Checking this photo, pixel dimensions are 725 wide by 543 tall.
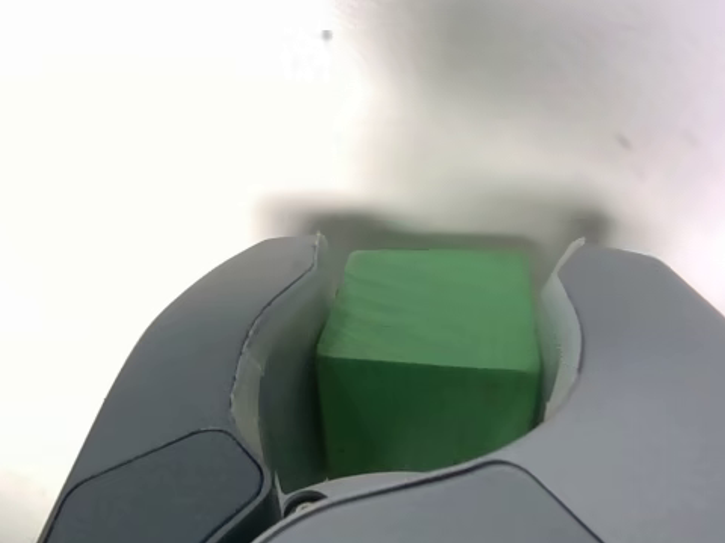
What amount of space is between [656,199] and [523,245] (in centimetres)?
3.2

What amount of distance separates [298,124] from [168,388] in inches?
3.34

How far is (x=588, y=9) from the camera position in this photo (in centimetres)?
12.8

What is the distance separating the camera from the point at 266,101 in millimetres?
144

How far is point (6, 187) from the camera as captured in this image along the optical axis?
0.163 meters

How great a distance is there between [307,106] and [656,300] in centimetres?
9.1

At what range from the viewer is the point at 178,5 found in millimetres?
134

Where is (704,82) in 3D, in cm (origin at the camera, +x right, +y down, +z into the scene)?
(7.4, -4.1, 13.2)

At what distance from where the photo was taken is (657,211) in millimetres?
148

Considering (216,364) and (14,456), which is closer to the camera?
(216,364)

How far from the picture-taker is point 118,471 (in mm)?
69

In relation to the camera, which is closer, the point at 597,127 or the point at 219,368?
the point at 219,368

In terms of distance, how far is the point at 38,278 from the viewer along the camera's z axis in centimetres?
17.9

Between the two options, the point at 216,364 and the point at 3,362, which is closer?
the point at 216,364

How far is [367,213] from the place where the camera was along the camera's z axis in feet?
0.512

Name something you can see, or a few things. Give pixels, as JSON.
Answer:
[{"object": "green cube", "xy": [431, 355]}]

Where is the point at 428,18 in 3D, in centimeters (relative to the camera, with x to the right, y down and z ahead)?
(1.4, -5.5, 13.1)
